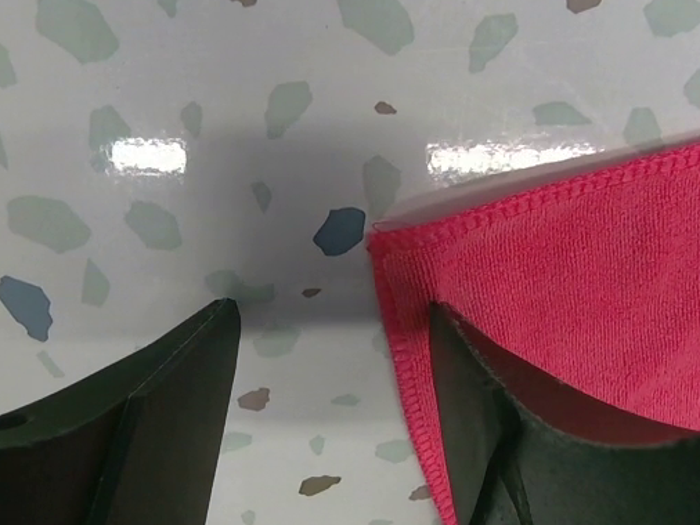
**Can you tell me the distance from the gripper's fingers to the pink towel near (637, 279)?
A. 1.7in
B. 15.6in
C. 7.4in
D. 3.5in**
D. 3.5in

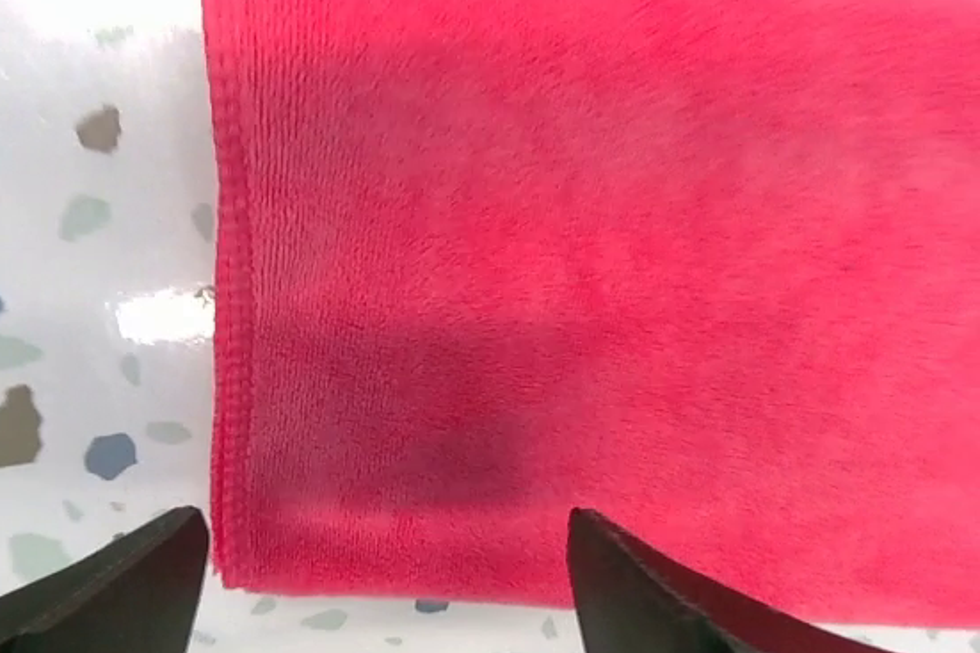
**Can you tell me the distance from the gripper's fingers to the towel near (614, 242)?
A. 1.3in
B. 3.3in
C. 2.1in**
B. 3.3in

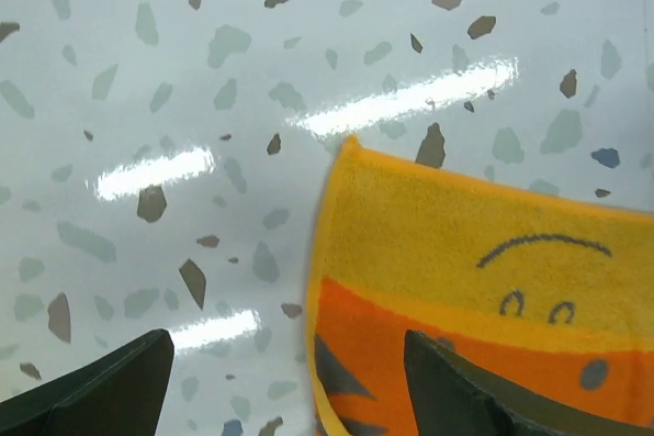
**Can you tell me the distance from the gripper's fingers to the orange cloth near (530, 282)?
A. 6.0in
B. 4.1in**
A. 6.0in

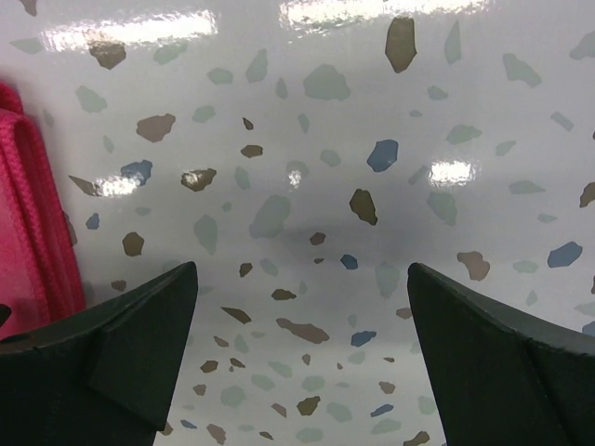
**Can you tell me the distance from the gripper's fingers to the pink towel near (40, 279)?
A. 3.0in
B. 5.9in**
B. 5.9in

